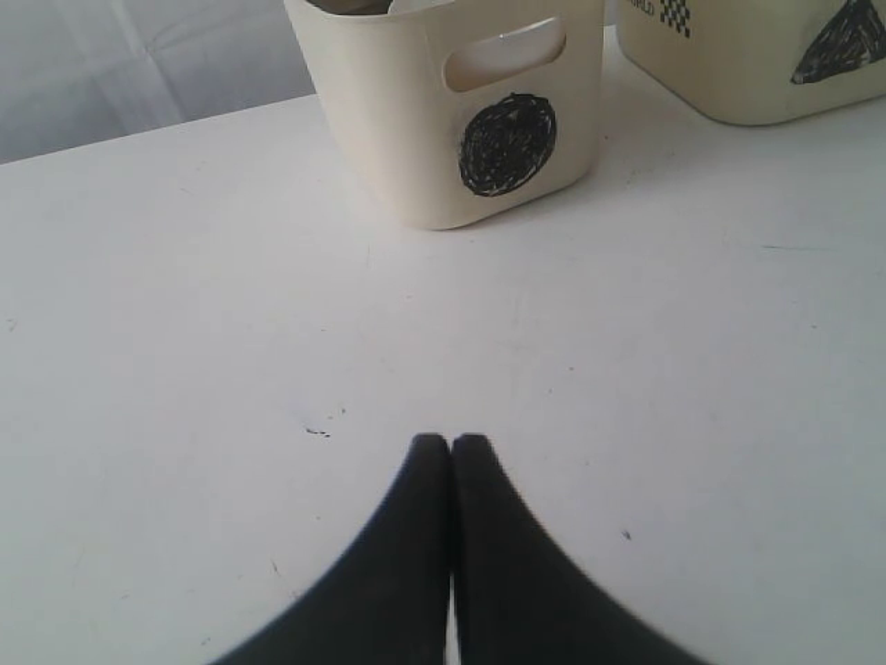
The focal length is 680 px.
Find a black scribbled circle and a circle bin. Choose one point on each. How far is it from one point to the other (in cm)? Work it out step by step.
Black scribbled circle: pixel (508, 142), depth ≈ 43.0 cm
Circle bin: pixel (453, 151), depth ≈ 42.0 cm
Difference in the image plane ≈ 3.6 cm
Depth difference = 43.0 - 42.0 = 1.0 cm
Total distance = sqrt(difference in the image plane^2 + depth difference^2) = sqrt(3.6^2 + 1.0^2) = 3.7 cm
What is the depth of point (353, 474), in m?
0.318
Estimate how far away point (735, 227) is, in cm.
41.8
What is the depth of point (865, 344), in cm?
32.9
